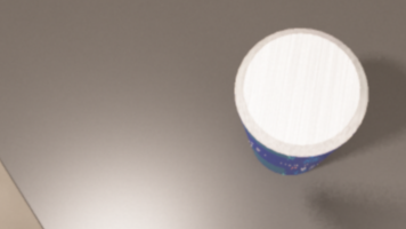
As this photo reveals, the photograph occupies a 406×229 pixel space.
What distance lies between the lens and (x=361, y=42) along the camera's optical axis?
30.4 centimetres

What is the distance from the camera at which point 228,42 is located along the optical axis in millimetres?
319

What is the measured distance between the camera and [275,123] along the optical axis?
0.168 m

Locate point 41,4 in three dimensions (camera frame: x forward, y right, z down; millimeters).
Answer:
(349, -129, -88)

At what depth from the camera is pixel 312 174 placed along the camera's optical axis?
0.958 ft

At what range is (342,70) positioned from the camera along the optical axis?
168 mm

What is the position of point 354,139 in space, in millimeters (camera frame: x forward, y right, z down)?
(292, 103, 17)

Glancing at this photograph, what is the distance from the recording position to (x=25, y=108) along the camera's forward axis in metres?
0.334

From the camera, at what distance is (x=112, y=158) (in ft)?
1.036

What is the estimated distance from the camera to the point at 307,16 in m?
0.313

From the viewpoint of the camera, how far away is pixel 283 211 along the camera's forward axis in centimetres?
29.1
